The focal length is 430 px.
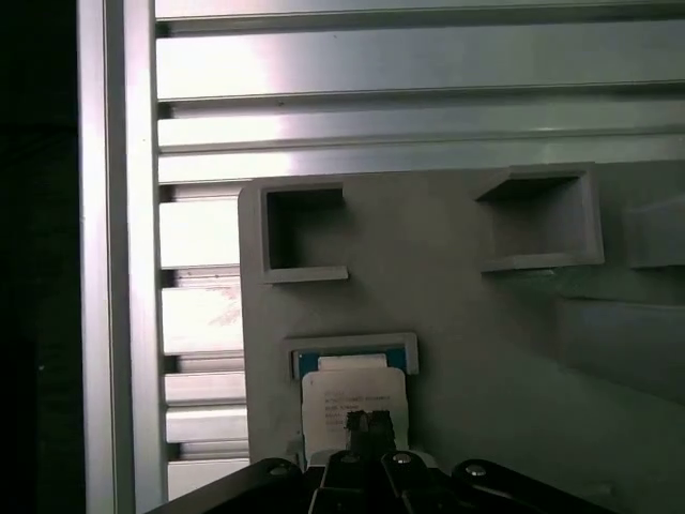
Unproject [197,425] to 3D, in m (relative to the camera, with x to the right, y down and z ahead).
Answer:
(-0.066, 0.075, 0.195)

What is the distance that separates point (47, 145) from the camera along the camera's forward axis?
40.53 inches

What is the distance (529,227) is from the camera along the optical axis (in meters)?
0.192

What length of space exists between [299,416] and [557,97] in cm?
19.3

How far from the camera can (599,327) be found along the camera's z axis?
6.41 inches

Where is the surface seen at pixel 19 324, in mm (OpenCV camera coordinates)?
(-782, 151, 1020)

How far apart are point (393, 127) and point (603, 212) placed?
0.105 m

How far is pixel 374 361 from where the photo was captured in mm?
177

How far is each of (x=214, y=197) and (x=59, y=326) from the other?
104.8 centimetres

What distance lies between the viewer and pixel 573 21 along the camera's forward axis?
20.4 centimetres

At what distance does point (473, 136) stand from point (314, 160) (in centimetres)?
7.7

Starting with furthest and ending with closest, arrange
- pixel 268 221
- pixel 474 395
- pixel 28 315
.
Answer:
pixel 28 315 > pixel 474 395 > pixel 268 221

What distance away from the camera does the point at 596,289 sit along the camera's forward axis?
0.192 meters

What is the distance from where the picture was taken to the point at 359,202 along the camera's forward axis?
0.194 meters

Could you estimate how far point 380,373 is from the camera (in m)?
0.174

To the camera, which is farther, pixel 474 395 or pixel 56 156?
pixel 56 156
